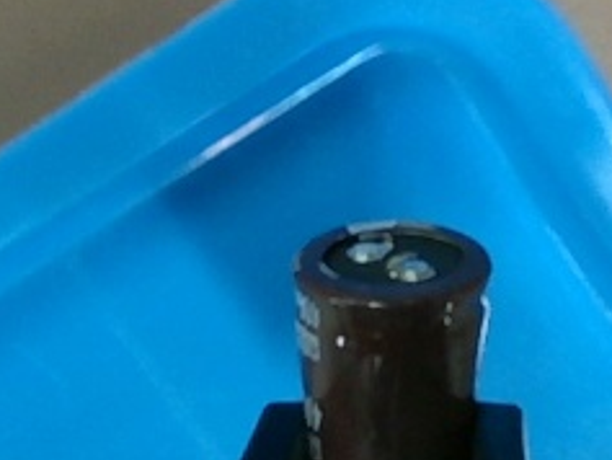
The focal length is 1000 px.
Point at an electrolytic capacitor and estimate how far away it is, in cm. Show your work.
Pixel: (388, 432)
Edge pixels: (311, 439), (473, 439)
Size in the image = 473 - 311 = 162 px
Physical size ≈ 2.4 cm
Distance = focal length · physical size / size in the image = 1000 · 2.4 / 162 = 14.8 cm
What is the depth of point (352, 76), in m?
0.19
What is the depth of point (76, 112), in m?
0.16
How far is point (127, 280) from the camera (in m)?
0.20
